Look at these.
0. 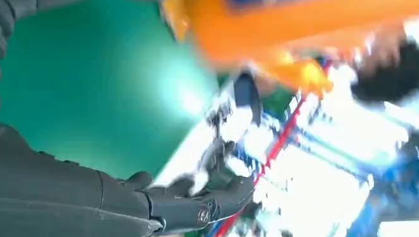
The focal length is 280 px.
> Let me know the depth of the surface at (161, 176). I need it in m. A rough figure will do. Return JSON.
{"estimate_m": 0.81}
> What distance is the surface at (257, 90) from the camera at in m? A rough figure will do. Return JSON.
{"estimate_m": 0.96}
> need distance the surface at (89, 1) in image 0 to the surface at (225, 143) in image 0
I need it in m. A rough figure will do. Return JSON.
{"estimate_m": 0.93}
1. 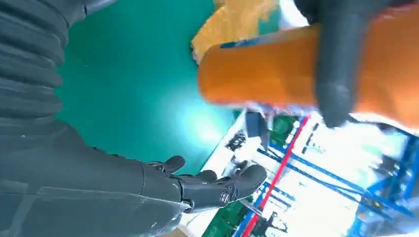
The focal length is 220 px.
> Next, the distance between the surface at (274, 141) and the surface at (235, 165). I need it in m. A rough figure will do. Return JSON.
{"estimate_m": 1.82}
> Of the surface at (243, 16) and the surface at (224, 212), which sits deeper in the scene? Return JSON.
{"estimate": "surface at (224, 212)"}
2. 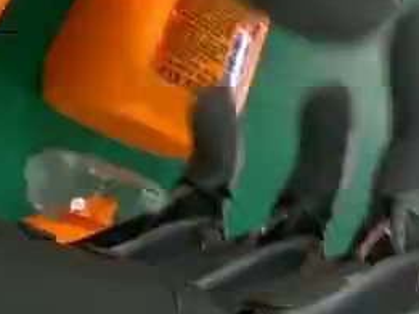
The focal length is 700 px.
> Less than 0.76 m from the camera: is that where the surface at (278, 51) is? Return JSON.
{"estimate": true}
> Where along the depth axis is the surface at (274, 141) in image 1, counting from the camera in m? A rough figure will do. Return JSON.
{"estimate_m": 2.81}
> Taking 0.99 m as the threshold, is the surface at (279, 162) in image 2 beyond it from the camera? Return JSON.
{"estimate": false}
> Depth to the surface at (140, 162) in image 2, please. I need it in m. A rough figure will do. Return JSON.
{"estimate_m": 0.39}
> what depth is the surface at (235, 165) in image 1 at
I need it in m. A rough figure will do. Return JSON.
{"estimate_m": 1.13}
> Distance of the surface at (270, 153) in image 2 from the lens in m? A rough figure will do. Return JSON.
{"estimate_m": 0.47}
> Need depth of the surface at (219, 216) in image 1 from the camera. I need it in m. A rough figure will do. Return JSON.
{"estimate_m": 2.44}
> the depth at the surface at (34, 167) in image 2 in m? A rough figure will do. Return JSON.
{"estimate_m": 0.34}
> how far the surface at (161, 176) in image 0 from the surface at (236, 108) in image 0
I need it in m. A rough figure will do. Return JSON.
{"estimate_m": 0.43}
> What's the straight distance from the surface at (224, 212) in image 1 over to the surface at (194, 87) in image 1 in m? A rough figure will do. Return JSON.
{"estimate_m": 2.25}
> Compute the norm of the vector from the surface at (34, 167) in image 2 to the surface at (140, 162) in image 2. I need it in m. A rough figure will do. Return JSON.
{"estimate_m": 0.06}
